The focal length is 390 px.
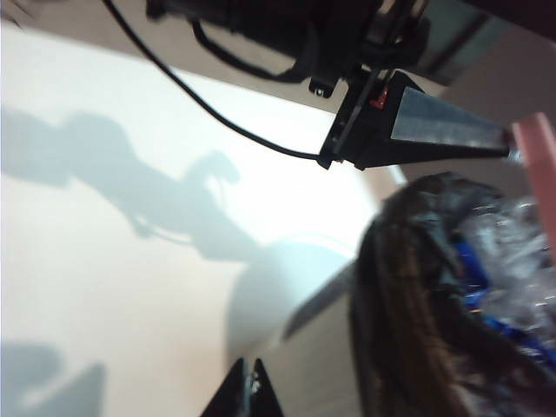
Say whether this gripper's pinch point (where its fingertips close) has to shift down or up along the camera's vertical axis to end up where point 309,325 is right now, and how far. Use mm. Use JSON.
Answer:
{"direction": "down", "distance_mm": 53}

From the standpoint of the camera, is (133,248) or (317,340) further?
(133,248)

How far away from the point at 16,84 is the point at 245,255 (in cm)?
34.2

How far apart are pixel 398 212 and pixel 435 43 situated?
392.5 centimetres

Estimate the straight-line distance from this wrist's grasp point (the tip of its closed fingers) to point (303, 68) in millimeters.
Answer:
132

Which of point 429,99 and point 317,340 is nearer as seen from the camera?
point 429,99

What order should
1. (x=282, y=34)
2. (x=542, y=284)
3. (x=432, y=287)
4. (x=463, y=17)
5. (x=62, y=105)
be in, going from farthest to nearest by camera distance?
(x=463, y=17) > (x=62, y=105) > (x=542, y=284) > (x=432, y=287) > (x=282, y=34)

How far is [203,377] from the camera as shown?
38.5 centimetres

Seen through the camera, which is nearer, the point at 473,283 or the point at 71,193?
the point at 473,283

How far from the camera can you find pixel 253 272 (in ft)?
1.625

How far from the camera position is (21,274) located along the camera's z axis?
13.80 inches

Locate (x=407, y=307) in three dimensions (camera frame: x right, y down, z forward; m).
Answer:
(0.062, 0.050, 0.197)

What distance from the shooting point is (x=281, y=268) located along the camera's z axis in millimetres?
525

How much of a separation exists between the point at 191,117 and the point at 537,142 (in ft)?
1.649

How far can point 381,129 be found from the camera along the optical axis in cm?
19.8

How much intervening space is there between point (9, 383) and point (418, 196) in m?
0.331

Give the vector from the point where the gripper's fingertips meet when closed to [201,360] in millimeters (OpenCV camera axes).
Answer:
(-72, 115, 298)

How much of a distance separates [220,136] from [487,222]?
0.427m

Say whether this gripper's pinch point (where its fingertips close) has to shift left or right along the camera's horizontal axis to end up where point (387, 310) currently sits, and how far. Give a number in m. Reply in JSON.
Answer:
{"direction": "right", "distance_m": 0.064}

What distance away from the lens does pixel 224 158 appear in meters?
0.593

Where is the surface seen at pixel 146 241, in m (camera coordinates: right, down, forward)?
(-0.151, 0.038, 0.438)

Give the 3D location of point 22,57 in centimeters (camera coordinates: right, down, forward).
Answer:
(-32.9, -18.9, 49.9)

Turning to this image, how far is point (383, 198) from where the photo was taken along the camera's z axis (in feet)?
2.570

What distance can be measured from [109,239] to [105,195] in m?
0.058

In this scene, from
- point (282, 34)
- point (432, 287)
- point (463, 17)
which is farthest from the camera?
point (463, 17)

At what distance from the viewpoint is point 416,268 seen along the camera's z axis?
0.206 metres

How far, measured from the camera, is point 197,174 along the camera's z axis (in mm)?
543
